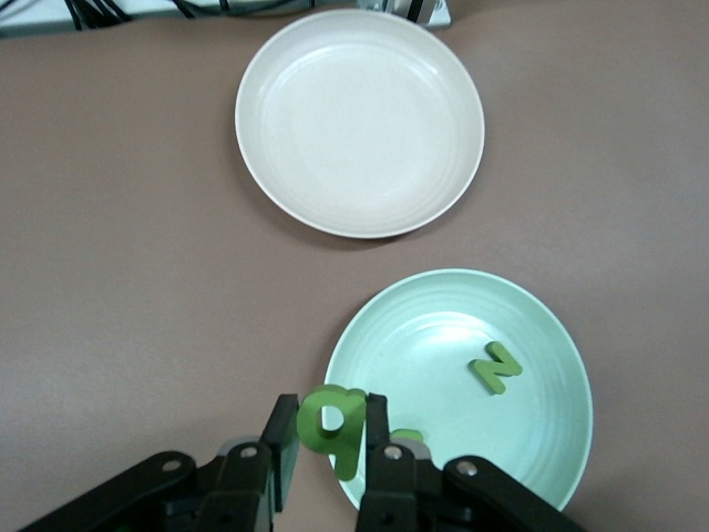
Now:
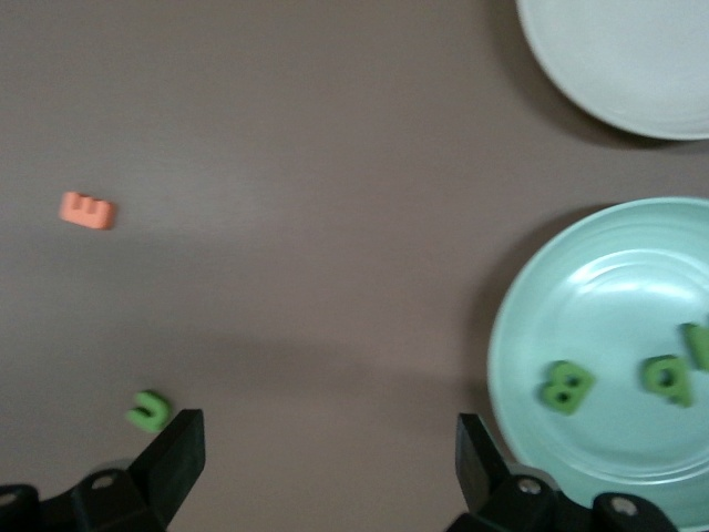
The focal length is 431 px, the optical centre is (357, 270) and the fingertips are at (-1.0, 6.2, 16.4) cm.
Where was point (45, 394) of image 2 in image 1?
out of view
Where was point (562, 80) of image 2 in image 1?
[306, 217]
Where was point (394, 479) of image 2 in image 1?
out of view
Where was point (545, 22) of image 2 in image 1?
[278, 180]
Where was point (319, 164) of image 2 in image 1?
[132, 340]
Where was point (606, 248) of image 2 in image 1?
[391, 326]
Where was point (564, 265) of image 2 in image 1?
[365, 351]
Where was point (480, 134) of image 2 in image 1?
[261, 272]
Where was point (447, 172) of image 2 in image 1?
[246, 309]
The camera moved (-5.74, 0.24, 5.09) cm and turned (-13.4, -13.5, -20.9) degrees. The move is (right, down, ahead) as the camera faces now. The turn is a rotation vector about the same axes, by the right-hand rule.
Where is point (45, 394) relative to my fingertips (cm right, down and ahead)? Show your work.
In image 1: out of view, so can't triangulate
Depth ≈ 31.3 cm
Right of the camera ≈ -23.0 cm
Down from the camera ≈ 9.1 cm
From the fingertips = (right, down, depth) - fingertips = (-23.0, 9.1, 31.3) - (-1.0, 6.2, 16.4) = (-22.0, 2.9, 14.9) cm
Is that point where the fingertips would close? no
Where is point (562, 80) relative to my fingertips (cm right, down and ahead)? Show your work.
In image 1: (306, 217)
Lens distortion: small
Corrected for the turn = (306, 217) rotated by (13.4, 13.5, 20.9) degrees = (449, 114)
Parallax in x = 449 - 562 = -113 px
Pixels from centre = 449 - 357 = 92 px
Depth = (focal length * move right - pixels from centre * move ahead) / parallax = (431 * (-5.74) - 92 * 5.09) / (-113) = (-2473.94 - 468.28) / (-113) = -2942.22 / (-113) = 26.0 cm
Right of the camera ≈ 12.5 cm
Down from the camera ≈ -11.6 cm
From the fingertips = (right, down, depth) - fingertips = (12.5, -11.6, 26.0) - (-1.0, 6.2, 16.4) = (13.5, -17.8, 9.6) cm
Is that point where the fingertips would close? no
